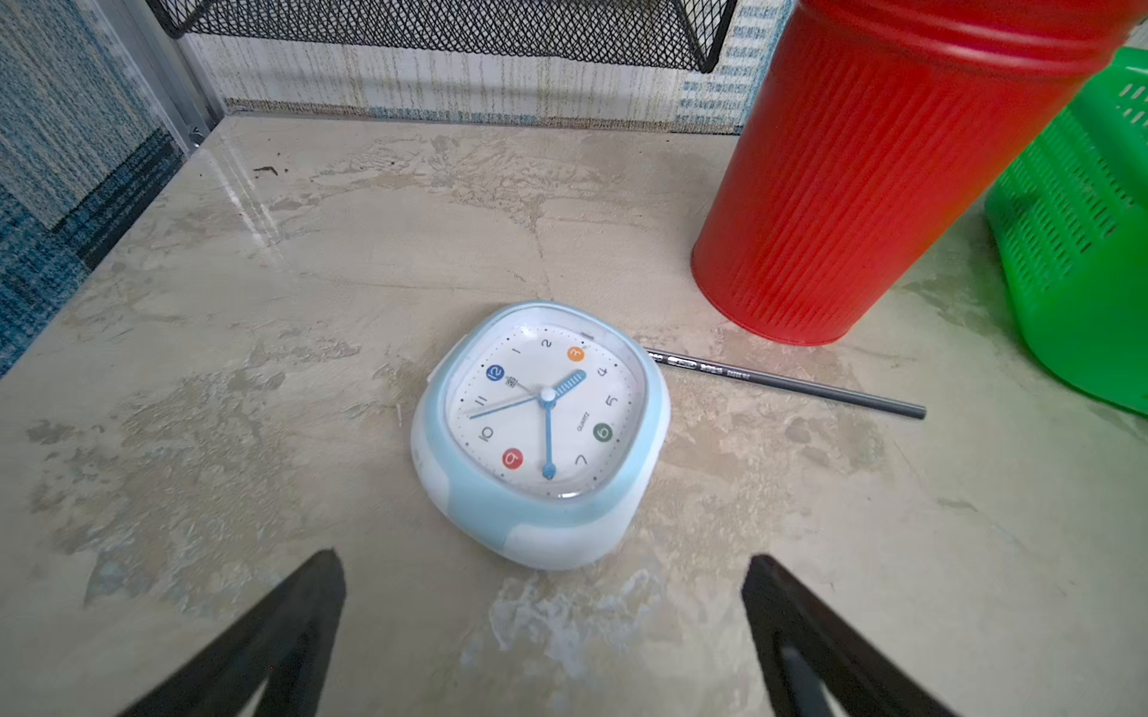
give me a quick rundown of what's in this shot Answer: A small alarm clock sits on a worn beige surface between two dark gripper fingers, with a thin dark pencil-like stick, a ribbed cylindrical container, a slotted plastic basket and a black mesh tray around it.
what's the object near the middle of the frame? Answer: It's a small analog alarm clock with a rounded case.
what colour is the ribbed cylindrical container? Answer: Red
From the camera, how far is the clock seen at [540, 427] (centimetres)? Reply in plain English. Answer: I'd estimate 15.0 centimetres.
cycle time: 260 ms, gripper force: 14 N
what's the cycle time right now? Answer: The cycle time is 260 ms.
